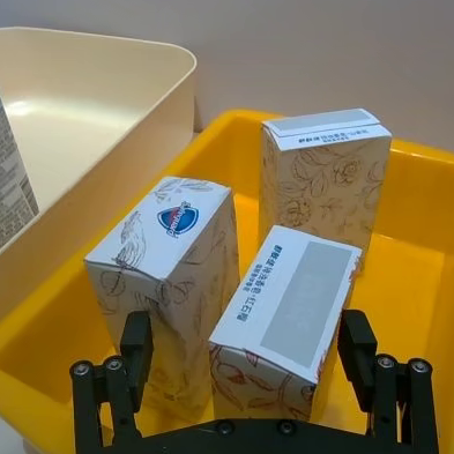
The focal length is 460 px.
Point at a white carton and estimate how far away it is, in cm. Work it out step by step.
Position in the image: (272, 337)
Endpoints: (223, 314), (331, 345)
Size in the image = sqrt((331 - 223)^2 + (345 - 314)^2) = 112 px
Real size ≈ 3.5 cm
Depth = focal length * real size / size in the image = 460 * 3.5 / 112 = 14.4 cm
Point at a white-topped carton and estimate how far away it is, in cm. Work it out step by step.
Position in the image: (324, 164)
Endpoints: (261, 167), (382, 182)
Size in the image = sqrt((382 - 261)^2 + (182 - 167)^2) = 122 px
Real size ≈ 6.5 cm
Depth = focal length * real size / size in the image = 460 * 6.5 / 122 = 24.5 cm
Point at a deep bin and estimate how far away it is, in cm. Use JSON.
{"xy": [423, 287], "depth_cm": 28.4}
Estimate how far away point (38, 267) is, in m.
0.230
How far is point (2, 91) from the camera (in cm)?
47.3
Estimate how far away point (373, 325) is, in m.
0.265
